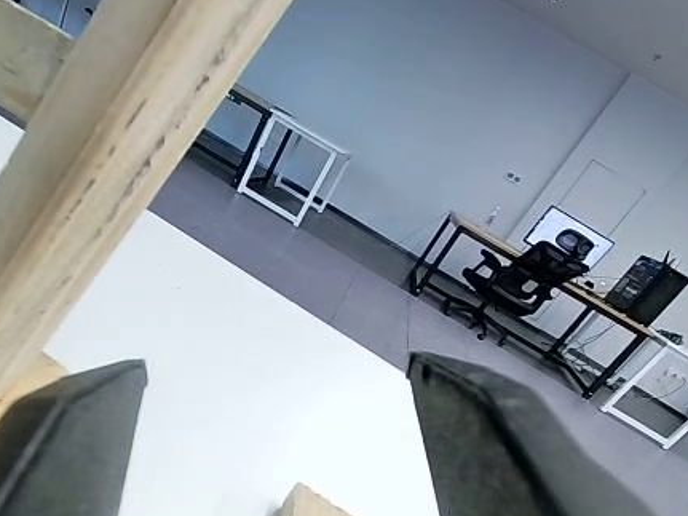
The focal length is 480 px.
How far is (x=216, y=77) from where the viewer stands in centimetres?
12.8

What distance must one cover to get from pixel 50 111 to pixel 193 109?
0.113 feet

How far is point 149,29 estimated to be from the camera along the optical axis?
0.107 m

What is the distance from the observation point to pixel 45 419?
6.2cm

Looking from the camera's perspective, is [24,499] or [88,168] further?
[88,168]

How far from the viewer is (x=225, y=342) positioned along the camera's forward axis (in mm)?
320

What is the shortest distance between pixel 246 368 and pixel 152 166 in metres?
0.200

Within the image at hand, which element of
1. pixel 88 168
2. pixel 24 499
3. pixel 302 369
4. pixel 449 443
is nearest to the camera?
pixel 24 499

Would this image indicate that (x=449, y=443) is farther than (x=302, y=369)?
No

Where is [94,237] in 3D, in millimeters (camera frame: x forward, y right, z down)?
(132, -70, -6)

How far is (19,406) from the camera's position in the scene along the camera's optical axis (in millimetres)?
66

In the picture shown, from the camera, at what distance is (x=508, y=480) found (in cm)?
6.3

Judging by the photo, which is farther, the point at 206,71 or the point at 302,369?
the point at 302,369

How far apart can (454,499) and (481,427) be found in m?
0.016

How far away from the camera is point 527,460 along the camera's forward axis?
61mm

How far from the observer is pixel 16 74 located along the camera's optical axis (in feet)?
0.414

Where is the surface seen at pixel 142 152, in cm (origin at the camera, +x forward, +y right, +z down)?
(12.4, -5.2, -2.7)

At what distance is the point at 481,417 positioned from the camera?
7.1 cm

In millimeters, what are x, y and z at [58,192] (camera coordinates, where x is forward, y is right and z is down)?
(114, -69, -16)

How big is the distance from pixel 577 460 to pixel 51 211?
0.394 feet

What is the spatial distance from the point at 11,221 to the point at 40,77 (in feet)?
0.130

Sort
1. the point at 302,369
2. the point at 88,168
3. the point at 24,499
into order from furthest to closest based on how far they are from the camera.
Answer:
the point at 302,369 > the point at 88,168 > the point at 24,499
